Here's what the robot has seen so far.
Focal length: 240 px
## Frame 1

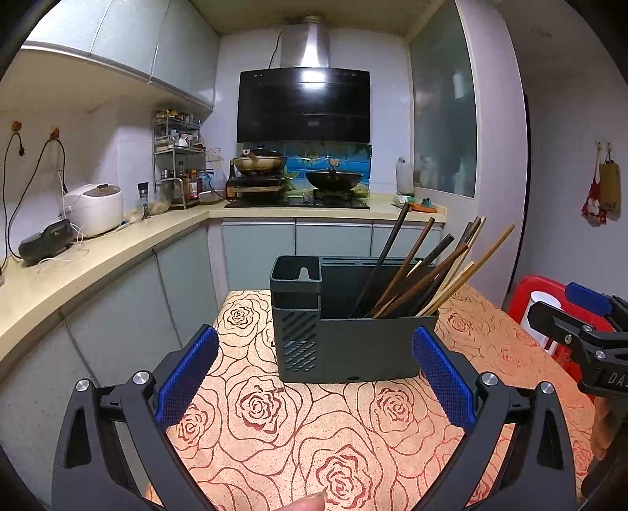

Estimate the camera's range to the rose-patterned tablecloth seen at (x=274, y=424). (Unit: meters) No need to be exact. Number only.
0.24
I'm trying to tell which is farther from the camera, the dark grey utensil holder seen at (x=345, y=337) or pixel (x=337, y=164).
pixel (x=337, y=164)
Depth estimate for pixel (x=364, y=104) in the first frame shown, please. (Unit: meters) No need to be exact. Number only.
1.29
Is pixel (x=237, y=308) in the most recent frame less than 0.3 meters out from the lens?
No
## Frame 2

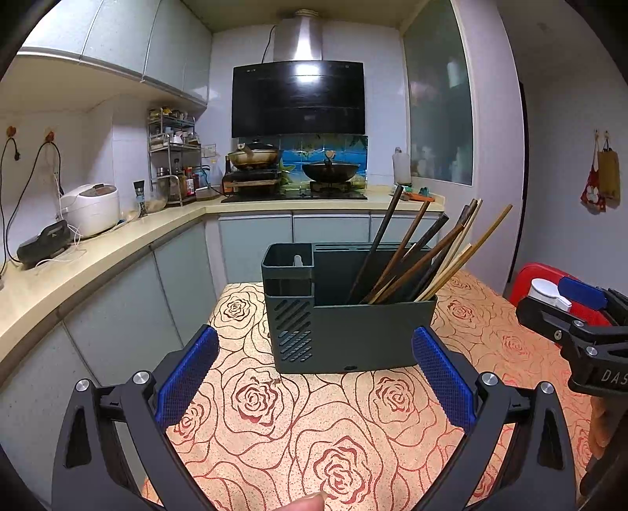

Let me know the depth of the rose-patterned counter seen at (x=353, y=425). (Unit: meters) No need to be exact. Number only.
0.23
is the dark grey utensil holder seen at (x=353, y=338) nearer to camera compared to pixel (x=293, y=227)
Yes
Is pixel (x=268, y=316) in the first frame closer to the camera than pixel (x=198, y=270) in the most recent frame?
Yes
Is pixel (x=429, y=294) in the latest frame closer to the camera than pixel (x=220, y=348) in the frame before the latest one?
Yes
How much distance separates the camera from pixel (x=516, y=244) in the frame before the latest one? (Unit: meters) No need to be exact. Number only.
0.85
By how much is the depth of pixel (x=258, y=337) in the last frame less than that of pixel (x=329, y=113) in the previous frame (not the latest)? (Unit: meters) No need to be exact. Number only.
0.93
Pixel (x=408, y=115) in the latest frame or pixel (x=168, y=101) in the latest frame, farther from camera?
pixel (x=408, y=115) in the latest frame
